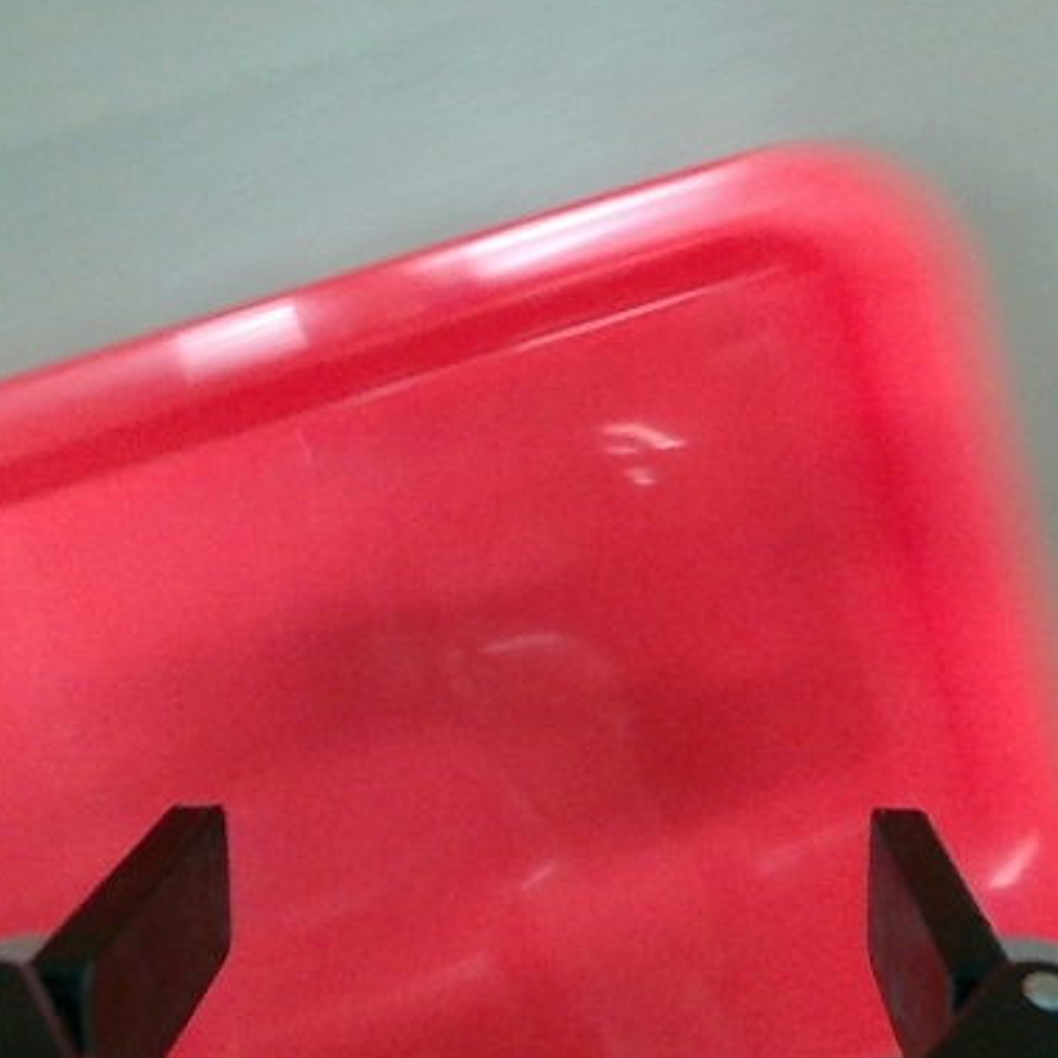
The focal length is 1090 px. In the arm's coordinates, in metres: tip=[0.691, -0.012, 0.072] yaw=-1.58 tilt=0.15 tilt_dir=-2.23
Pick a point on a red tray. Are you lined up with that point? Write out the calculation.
Red tray: at (551, 562)
Spot straight below the gripper: (531, 643)
Gap right in the image ≈ 0.005 m
Gap up in the image ≈ 0.018 m
Image right, in the arm's axes = (cos(yaw), sin(yaw)) = (cos(-1.58), sin(-1.58)) = (-0.009, -1.000)
Image up, in the arm's axes = (-sin(yaw), cos(yaw)) = (1.000, -0.009)
Move = gap right · image right + gap up · image up = 0.005 · (-0.009, -1.000) + 0.018 · (1.000, -0.009) = (0.018, -0.005) m
Goal = tip + move = (0.691, -0.012) + (0.018, -0.005) = (0.709, -0.017) m
Length of the move = √(0.018² + (-0.005)²) = 0.019 m
Lined up (within 0.02 m)? 0.019 < 0.02, so yes
